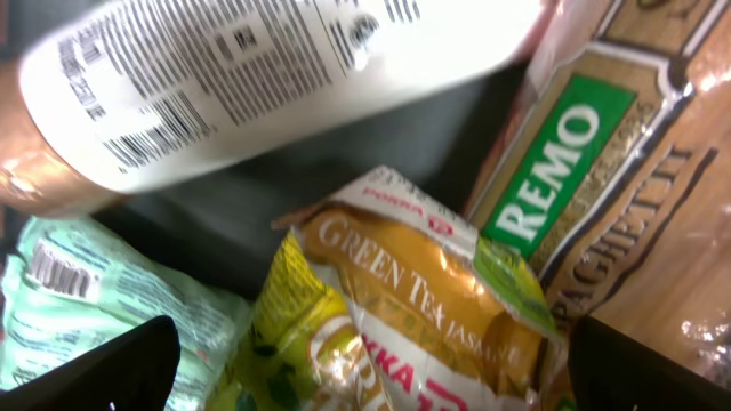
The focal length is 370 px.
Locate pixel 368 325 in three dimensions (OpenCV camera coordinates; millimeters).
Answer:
(0, 23, 72)

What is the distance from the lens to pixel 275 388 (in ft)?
0.303

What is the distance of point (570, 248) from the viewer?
0.081 meters

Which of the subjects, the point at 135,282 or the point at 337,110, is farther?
the point at 135,282

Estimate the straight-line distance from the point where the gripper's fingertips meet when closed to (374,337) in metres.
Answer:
0.026

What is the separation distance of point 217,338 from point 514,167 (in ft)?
0.378

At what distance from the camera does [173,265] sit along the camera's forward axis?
15.8 cm

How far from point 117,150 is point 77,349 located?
9.2 cm

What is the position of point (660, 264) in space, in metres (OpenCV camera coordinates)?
(0.062, 0.012, 0.078)

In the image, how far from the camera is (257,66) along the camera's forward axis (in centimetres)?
9.2

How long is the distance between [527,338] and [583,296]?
0.071 ft

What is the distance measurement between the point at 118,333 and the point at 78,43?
10.5cm

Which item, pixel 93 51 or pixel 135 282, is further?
pixel 135 282

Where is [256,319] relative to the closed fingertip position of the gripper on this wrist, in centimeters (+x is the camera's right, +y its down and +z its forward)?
(-2.9, -0.4, 0.4)

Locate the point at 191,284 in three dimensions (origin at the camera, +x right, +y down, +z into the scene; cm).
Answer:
(-6.5, 2.9, 13.6)

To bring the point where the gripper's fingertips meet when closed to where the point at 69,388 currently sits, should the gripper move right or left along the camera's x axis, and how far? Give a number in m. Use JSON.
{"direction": "left", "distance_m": 0.049}

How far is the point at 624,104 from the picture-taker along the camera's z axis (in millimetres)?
71

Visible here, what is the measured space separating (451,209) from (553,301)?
0.052 metres

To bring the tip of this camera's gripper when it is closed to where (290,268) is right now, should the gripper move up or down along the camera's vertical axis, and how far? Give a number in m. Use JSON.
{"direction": "up", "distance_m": 0.019}

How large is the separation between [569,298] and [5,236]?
0.633ft

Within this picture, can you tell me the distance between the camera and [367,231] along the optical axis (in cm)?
7.6

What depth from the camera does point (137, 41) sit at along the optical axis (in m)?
0.089

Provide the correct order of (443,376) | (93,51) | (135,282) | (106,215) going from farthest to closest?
(106,215) > (135,282) > (93,51) > (443,376)

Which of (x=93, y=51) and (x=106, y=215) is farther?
(x=106, y=215)

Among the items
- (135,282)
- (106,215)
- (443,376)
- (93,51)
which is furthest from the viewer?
(106,215)

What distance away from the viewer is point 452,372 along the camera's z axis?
0.225 ft

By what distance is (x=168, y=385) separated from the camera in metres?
0.085
